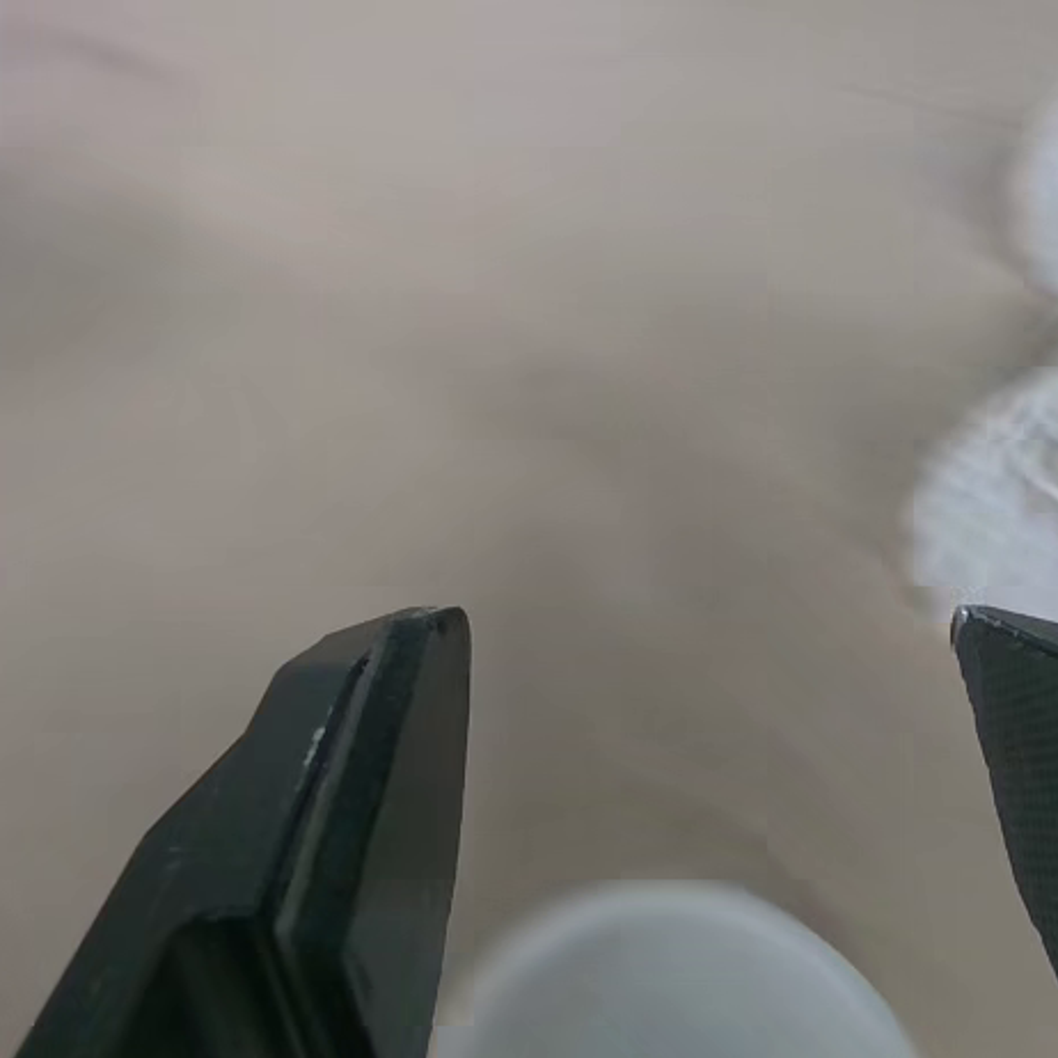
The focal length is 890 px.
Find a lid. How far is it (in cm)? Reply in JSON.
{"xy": [678, 997], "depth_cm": 11.0}
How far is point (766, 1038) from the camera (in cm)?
10.5
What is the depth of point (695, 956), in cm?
11.1
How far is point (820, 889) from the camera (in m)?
0.116
